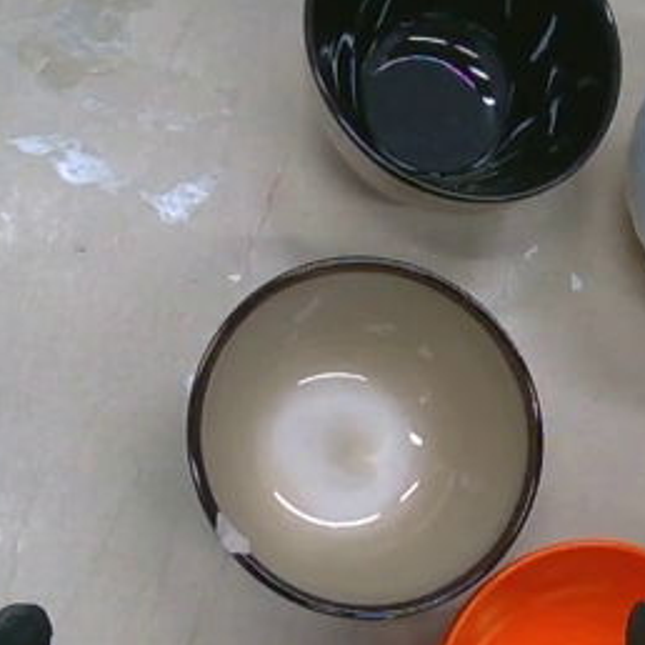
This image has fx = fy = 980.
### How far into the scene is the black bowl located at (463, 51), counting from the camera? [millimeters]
372 millimeters

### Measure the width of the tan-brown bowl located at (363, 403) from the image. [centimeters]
11.0 centimeters

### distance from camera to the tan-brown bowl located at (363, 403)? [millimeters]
349 millimeters

